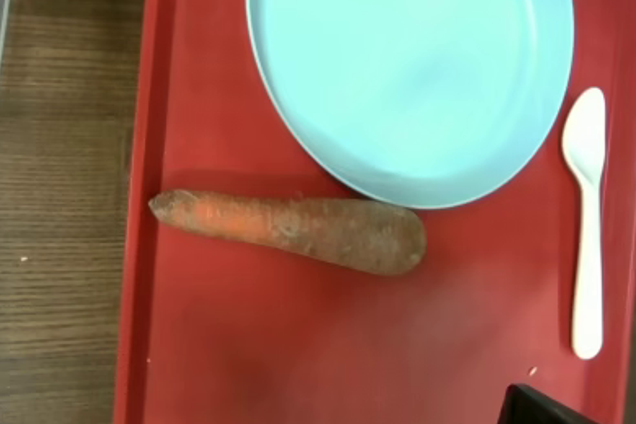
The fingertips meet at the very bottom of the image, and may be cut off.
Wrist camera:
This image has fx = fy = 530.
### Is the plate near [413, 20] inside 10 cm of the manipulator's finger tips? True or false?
false

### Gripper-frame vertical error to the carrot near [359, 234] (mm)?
Move the gripper 37 mm down.

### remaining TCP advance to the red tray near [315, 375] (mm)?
It's 137 mm.

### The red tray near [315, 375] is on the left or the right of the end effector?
The answer is right.

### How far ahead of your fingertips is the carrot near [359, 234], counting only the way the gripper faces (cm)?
Approx. 14.3 cm.

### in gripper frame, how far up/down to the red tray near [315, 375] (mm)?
Move the gripper 114 mm down.

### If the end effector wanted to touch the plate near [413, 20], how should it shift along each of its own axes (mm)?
Shift 87 mm to the right, 48 mm up and 219 mm forward.

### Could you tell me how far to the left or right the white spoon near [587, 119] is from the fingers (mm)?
Should be 197 mm to the right.

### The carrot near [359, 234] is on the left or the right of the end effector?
Right, no doubt.

